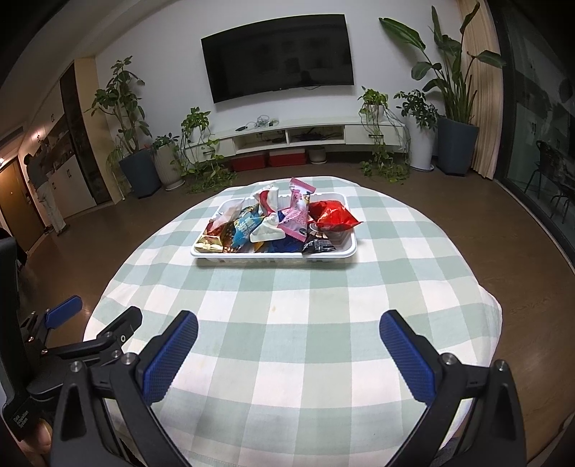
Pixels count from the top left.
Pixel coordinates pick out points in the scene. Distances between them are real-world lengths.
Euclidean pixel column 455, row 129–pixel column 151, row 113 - 3.035 m
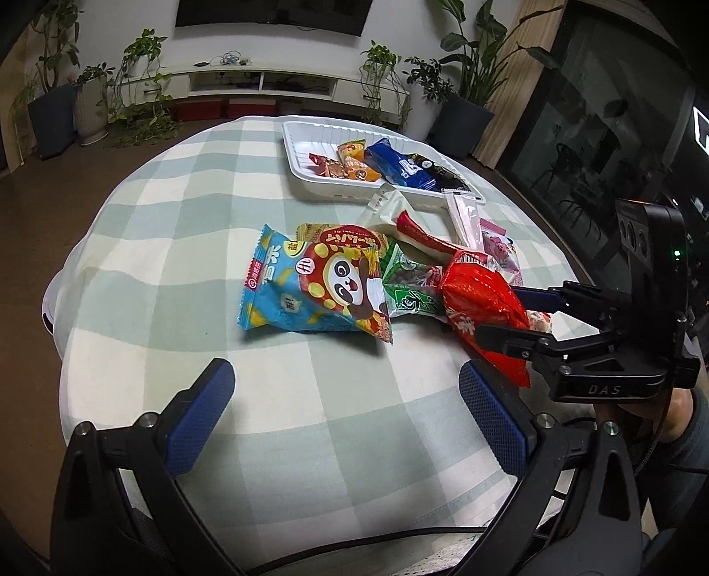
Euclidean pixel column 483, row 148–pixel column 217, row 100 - 2.415 m
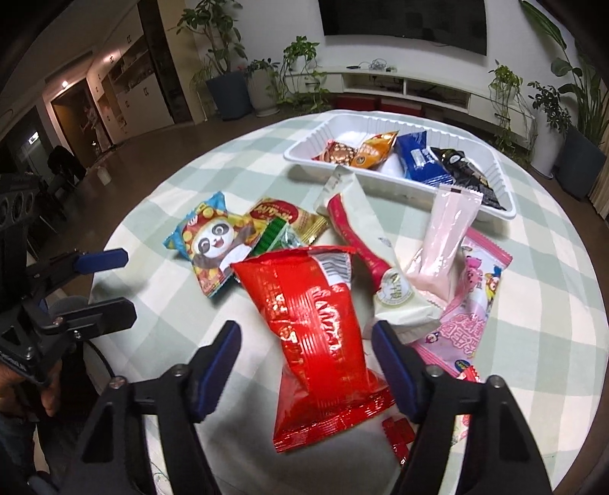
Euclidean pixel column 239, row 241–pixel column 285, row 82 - 2.075 m
